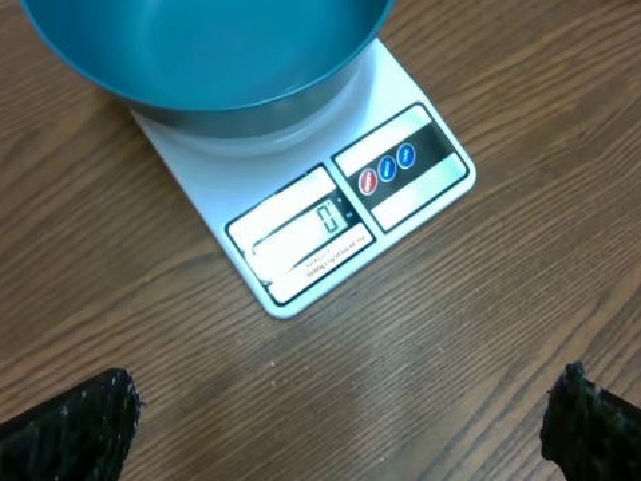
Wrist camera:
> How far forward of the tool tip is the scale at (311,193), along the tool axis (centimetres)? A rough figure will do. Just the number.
16
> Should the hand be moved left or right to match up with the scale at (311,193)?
left
